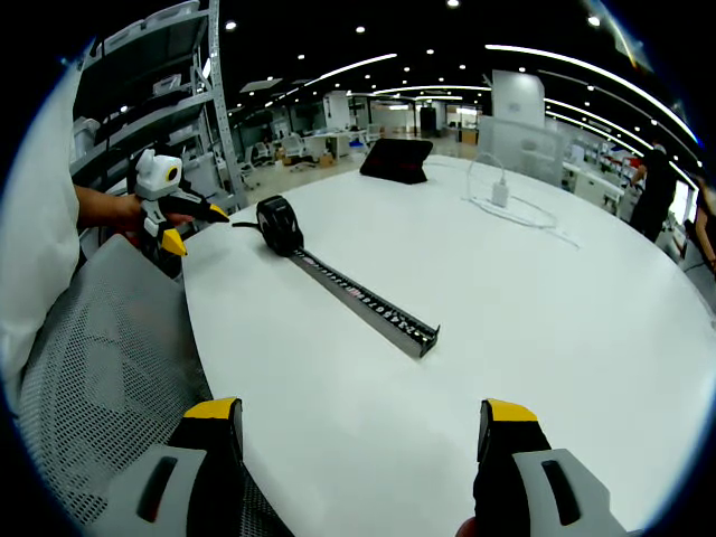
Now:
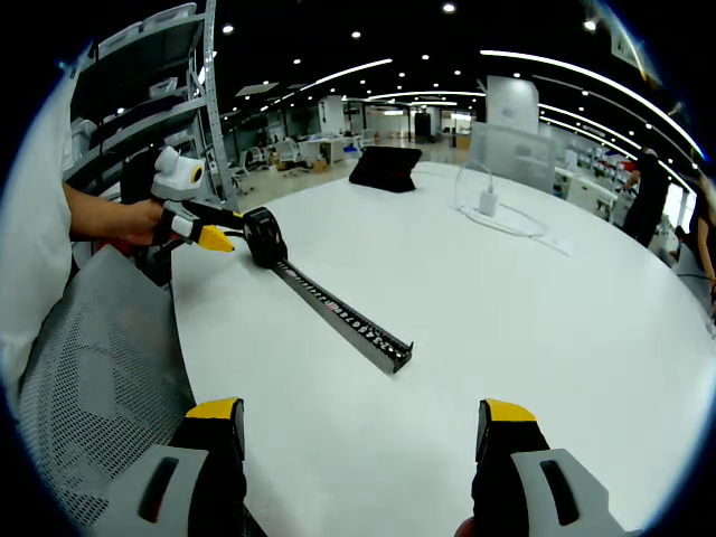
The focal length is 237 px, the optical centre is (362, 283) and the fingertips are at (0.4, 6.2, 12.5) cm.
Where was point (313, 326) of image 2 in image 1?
[333, 312]
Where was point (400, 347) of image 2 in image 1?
[427, 331]
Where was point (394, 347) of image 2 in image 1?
[420, 331]
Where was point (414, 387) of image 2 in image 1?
[436, 374]
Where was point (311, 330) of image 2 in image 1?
[330, 317]
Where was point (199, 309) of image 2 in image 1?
[214, 298]
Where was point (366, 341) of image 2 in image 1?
[391, 326]
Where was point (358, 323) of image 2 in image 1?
[382, 308]
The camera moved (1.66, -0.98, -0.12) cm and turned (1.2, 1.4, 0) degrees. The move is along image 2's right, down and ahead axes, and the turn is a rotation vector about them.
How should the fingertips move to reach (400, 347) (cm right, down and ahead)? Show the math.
In image 1: (427, 331)
Lens distortion: small
With the camera's turn undone = (427, 331) rotated by (-1.2, -1.4, 0) degrees = (421, 336)
Shift in x = 421 − 400 = 21 px
Pixels from centre = 421 − 362 = 59 px
Depth = (focal length × move right − pixels from centre × move ahead) / shift = (237 × 1.66 − 59 × (-0.12)) / 21 = (393.42 − (-7.08)) / 21 = 400.5 / 21 = 19.1 cm
Right of the camera ≈ 3.2 cm
Down from the camera ≈ 5.3 cm
From the fingertips = (right, down, depth) − fingertips = (3.2, 5.3, 19.1) − (0.4, 6.2, 12.5) = (2.8, -0.9, 6.6) cm
Between the fingers? no
